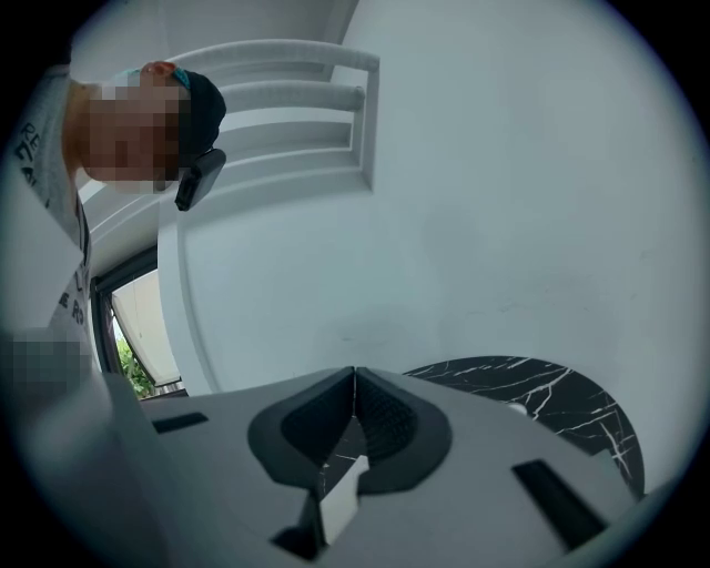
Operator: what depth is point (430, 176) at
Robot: About 50.6cm
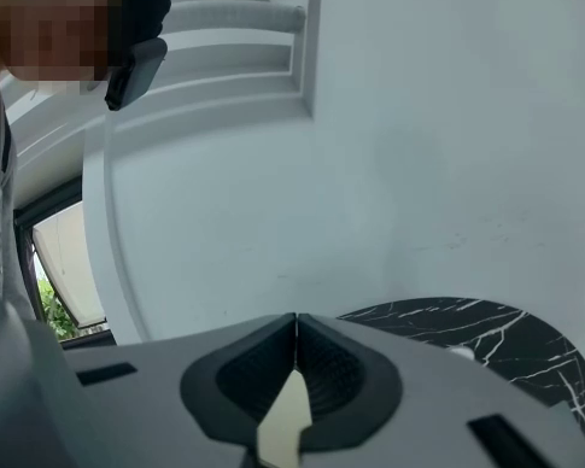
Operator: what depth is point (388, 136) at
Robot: About 48.4cm
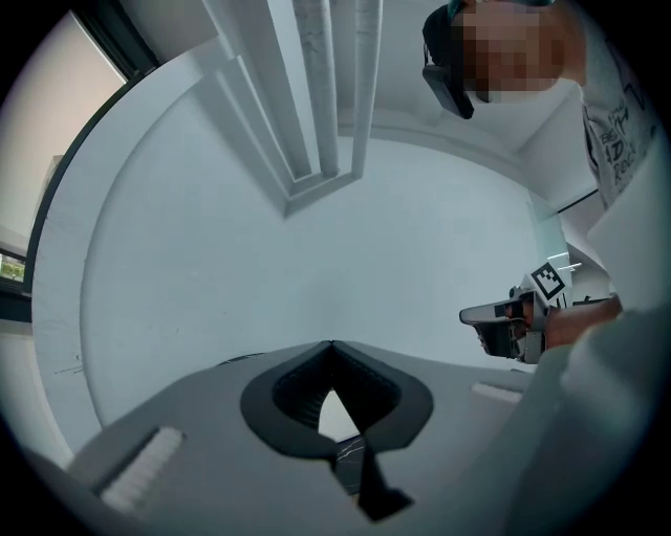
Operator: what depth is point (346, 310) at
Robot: About 93.7cm
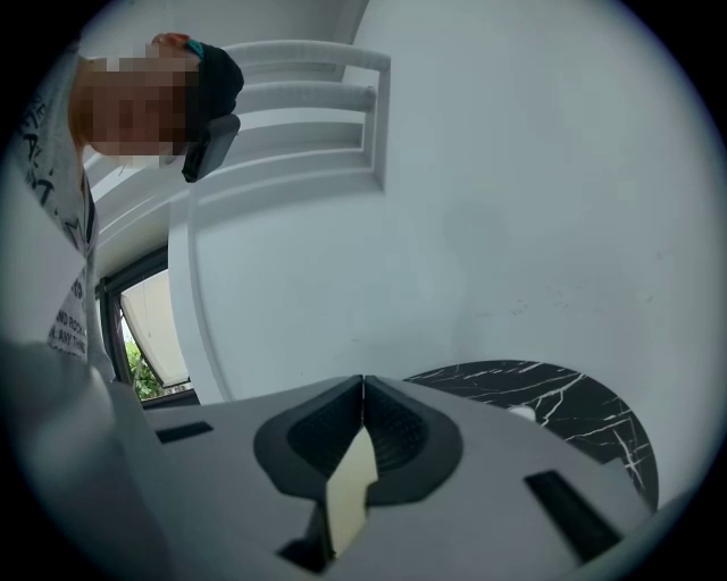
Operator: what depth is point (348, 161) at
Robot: About 82.9cm
